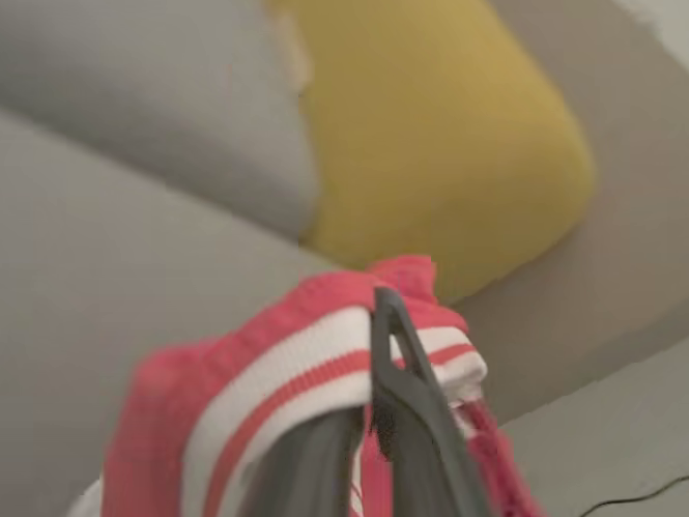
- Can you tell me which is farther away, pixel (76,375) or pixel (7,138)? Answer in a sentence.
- Pixel (7,138) is the farther one.
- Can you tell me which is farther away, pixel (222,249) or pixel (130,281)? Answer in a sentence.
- Pixel (222,249) is the farther one.
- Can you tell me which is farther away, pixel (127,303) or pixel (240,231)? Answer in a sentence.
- Pixel (240,231) is the farther one.
